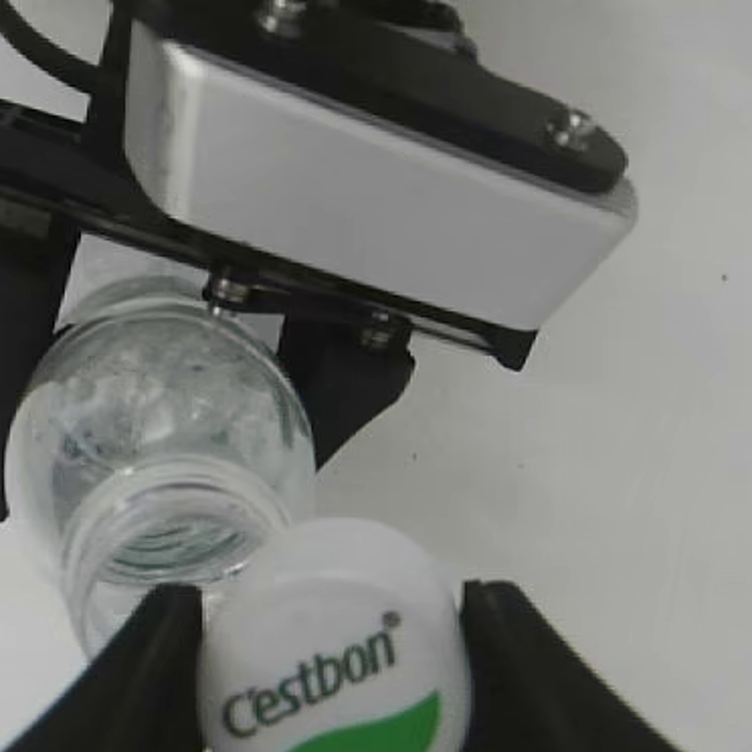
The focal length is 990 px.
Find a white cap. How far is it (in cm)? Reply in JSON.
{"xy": [332, 658], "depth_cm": 9.7}
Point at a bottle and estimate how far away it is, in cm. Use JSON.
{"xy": [162, 413], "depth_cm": 16.5}
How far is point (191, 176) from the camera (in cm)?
12.2
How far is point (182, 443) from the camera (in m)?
0.163
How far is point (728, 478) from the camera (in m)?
0.326
